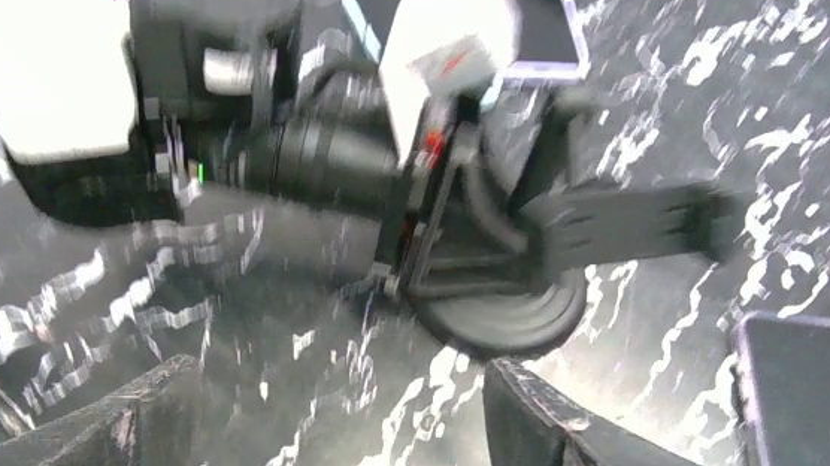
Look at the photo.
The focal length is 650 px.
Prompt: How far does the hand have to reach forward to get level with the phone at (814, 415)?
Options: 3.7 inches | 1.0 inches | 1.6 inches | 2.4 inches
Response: 3.7 inches

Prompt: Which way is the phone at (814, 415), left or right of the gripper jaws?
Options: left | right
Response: right

